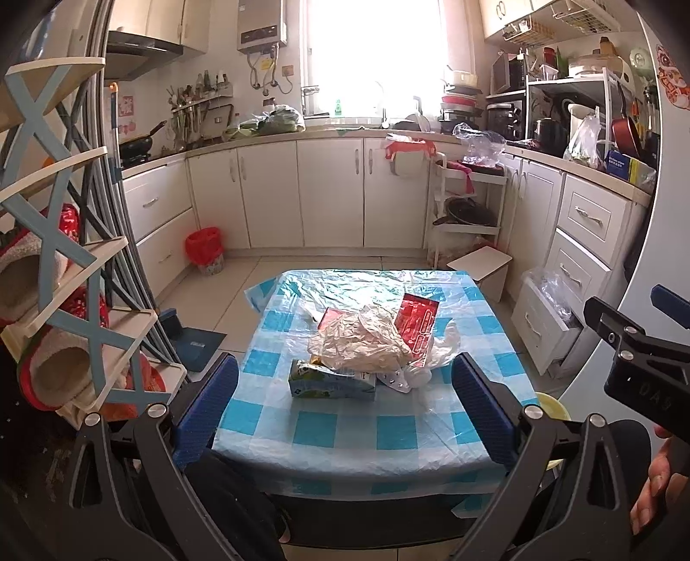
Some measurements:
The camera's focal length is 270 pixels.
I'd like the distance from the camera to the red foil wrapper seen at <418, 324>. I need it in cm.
Estimated at 42.3 centimetres.
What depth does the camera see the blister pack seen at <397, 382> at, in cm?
It's 39.6 centimetres away.
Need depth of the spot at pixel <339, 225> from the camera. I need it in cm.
Maybe 156.1 centimetres.
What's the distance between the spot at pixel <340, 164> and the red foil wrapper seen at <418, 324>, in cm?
118.6 centimetres or so.
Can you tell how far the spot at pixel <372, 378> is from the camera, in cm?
Looks like 34.3 centimetres.
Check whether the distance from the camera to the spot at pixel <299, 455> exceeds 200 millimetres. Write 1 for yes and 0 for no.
1
